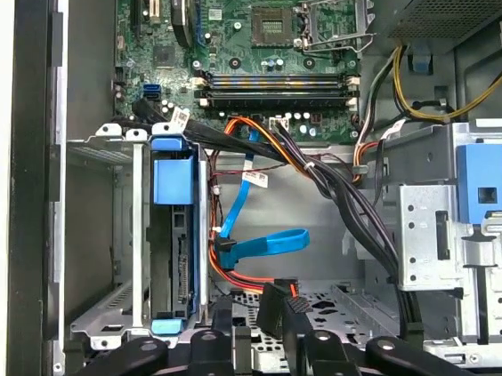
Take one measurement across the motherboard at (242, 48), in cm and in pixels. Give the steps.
True size ~ 24.2 cm
Opposite edges: (116, 44), (358, 52)
Size in pixels = sqrt((358 - 116)**2 + (52 - 44)**2) = 242 px
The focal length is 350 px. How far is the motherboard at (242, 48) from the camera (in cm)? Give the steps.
Depth = focal length * true size / size in pixels = 350 * 24.2 / 242 = 35.0 cm
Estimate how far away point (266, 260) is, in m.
0.362
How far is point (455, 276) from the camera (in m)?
0.203
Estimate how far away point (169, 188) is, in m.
0.206
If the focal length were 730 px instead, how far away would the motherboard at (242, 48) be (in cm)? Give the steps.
Depth = focal length * true size / size in pixels = 730 * 24.2 / 242 = 73.0 cm
